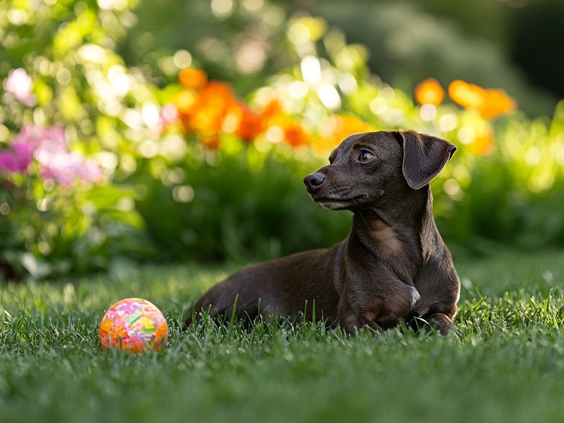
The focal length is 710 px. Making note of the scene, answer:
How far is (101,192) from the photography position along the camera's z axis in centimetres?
555

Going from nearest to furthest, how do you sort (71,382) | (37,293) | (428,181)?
(71,382), (428,181), (37,293)

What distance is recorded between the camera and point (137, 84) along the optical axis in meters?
6.59

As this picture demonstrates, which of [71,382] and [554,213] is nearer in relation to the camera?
[71,382]

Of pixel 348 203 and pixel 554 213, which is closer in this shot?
pixel 348 203

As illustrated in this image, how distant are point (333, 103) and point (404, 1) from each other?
11753mm

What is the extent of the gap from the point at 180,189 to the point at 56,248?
155 cm

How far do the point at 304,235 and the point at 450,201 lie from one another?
1484mm

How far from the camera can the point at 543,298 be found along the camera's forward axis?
364 cm

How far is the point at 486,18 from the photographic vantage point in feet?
59.3

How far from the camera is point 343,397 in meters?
1.92

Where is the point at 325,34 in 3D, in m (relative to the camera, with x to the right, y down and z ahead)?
(0.93, -3.82, 15.30)

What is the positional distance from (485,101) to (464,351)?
540 cm

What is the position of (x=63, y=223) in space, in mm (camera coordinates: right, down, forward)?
(-1697, 96, 5493)

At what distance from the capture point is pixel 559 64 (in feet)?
55.3

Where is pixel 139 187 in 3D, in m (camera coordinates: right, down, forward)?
(-1.32, -0.22, 6.53)

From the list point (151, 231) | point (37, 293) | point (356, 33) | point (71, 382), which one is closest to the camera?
point (71, 382)

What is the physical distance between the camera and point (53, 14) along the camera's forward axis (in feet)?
18.4

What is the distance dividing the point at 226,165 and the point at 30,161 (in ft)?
6.69

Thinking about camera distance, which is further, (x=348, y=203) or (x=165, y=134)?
(x=165, y=134)

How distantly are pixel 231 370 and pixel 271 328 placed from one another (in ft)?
2.25

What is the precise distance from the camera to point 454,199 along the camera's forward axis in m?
6.87

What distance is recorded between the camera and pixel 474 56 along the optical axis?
1503 centimetres
